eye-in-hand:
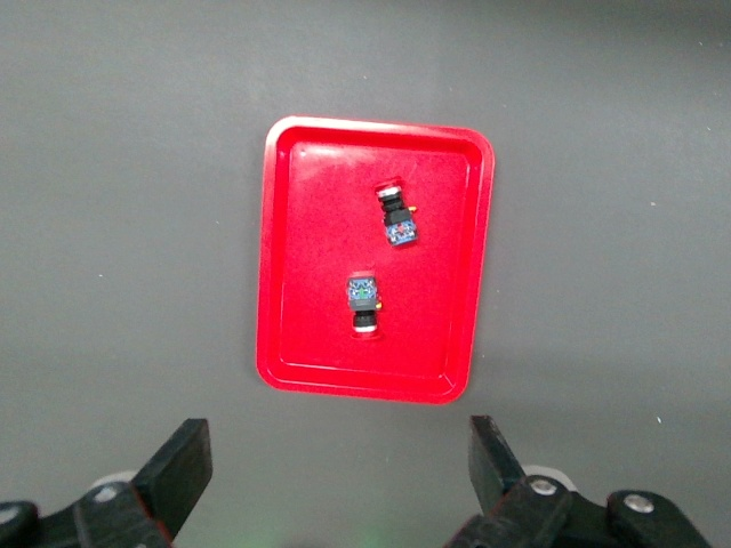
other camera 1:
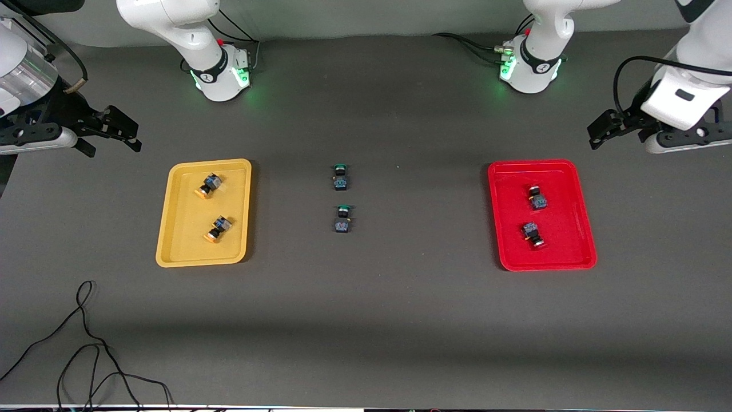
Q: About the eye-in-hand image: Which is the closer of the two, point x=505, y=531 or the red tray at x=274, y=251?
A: point x=505, y=531
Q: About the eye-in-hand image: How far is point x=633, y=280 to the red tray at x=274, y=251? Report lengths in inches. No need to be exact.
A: 17 in
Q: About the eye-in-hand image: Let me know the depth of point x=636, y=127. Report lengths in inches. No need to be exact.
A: 20 in
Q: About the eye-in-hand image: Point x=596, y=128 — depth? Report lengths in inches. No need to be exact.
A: 20 in
